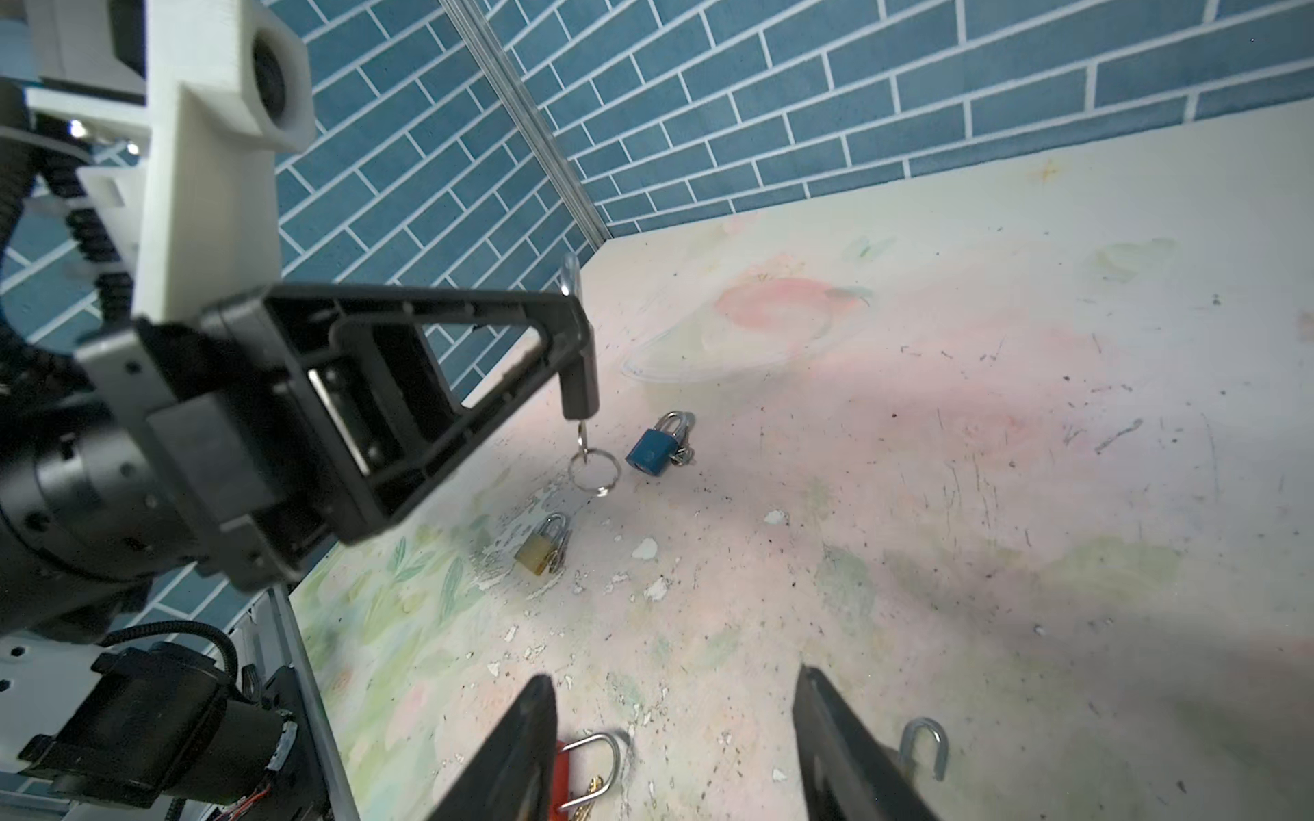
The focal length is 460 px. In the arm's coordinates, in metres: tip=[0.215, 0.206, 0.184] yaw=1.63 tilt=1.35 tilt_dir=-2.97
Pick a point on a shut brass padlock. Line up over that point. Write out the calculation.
Shut brass padlock: at (534, 557)
Spot straight below the gripper: below the picture
Offset right in the picture ≈ -0.208 m
Offset up in the picture ≈ 0.195 m
Picture right, in the arm's axes = (cos(yaw), sin(yaw)) = (cos(1.63), sin(1.63)) = (-0.059, 0.998)
Picture up, in the arm's axes = (-sin(yaw), cos(yaw)) = (-0.998, -0.059)
Move = offset right * picture right + offset up * picture up = -0.208 * (-0.059, 0.998) + 0.195 * (-0.998, -0.059) = (-0.182, -0.219) m
Goal = tip + move = (0.215, 0.206) + (-0.182, -0.219) = (0.033, -0.013) m
Length of the move = sqrt((-0.182)^2 + (-0.219)^2) = 0.285 m
Lined up before the move (within 0.02 m)? 0.285 >= 0.02, so no
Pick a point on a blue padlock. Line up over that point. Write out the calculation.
Blue padlock: at (650, 451)
Spot straight below the gripper: below the picture
Offset right in the picture ≈ -0.092 m
Offset up in the picture ≈ 0.252 m
Picture right, in the arm's axes = (cos(yaw), sin(yaw)) = (cos(1.63), sin(1.63)) = (-0.059, 0.998)
Picture up, in the arm's axes = (-sin(yaw), cos(yaw)) = (-0.998, -0.059)
Move = offset right * picture right + offset up * picture up = -0.092 * (-0.059, 0.998) + 0.252 * (-0.998, -0.059) = (-0.246, -0.107) m
Goal = tip + move = (0.215, 0.206) + (-0.246, -0.107) = (-0.031, 0.099) m
Length of the move = sqrt((-0.246)^2 + (-0.107)^2) = 0.268 m
Lined up before the move (within 0.02 m)? 0.268 >= 0.02, so no
